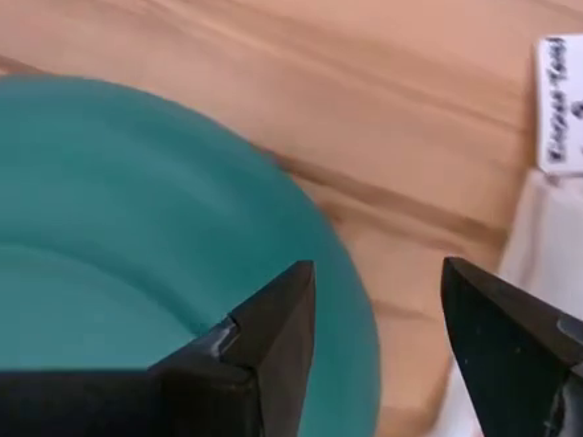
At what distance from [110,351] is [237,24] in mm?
137

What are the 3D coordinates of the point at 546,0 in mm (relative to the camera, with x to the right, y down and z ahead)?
(94, -80, 146)

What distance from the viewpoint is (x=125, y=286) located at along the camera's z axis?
6.83 inches

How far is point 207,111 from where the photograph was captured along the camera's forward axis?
0.162 meters

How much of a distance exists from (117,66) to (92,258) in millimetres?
72

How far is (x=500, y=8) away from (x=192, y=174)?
5.01 inches

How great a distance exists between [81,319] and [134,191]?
0.059m

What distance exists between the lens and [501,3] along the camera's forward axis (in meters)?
0.147

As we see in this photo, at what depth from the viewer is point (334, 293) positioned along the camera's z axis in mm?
164

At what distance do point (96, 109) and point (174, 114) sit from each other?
2.6cm

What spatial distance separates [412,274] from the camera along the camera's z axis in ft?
0.569

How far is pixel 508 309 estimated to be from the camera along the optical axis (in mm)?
72

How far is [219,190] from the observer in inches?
6.22

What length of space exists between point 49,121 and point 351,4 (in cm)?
11.3

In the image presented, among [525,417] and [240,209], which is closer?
[525,417]

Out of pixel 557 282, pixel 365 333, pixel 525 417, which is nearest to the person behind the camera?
pixel 525 417

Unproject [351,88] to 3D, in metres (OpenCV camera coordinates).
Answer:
(0.023, -0.049, 0.157)

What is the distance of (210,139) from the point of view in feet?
0.512

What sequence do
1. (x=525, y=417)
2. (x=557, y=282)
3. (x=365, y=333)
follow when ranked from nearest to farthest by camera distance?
(x=525, y=417)
(x=557, y=282)
(x=365, y=333)

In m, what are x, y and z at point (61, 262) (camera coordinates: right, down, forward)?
(-0.087, 0.017, 0.173)

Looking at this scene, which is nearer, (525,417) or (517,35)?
(525,417)

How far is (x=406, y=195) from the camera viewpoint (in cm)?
16.6

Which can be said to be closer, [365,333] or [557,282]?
[557,282]
